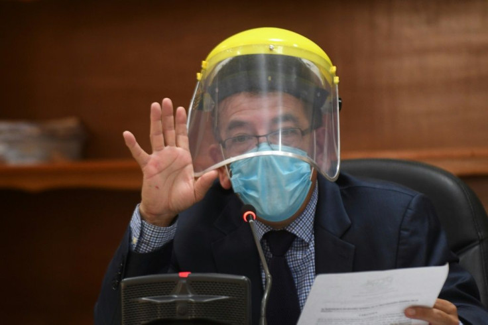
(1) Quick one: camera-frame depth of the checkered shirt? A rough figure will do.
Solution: approximately 1.7 m
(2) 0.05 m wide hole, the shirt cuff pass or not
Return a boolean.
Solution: false
